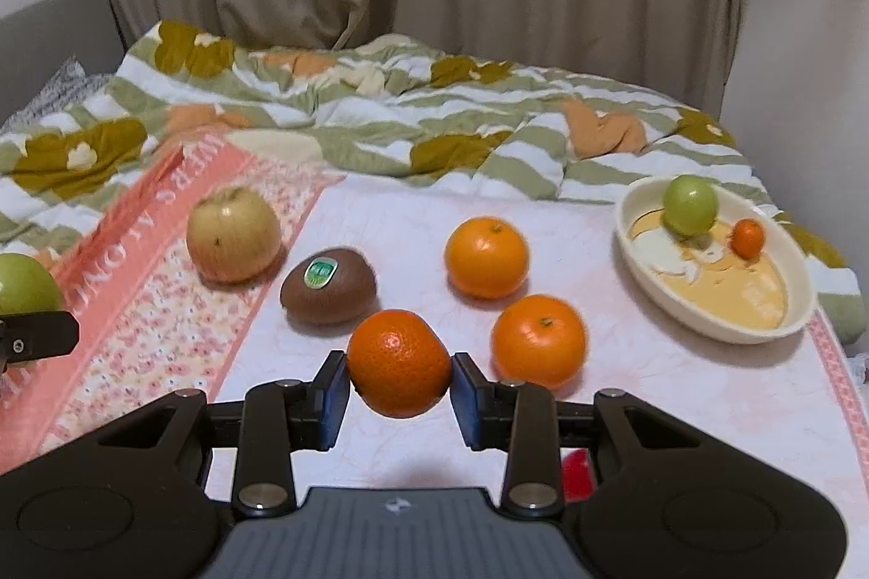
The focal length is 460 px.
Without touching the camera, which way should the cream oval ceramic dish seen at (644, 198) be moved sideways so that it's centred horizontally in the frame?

left

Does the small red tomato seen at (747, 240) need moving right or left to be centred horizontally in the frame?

left

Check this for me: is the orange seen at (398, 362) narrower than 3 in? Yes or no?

yes

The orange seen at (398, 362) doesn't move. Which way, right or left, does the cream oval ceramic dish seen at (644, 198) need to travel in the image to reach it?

left

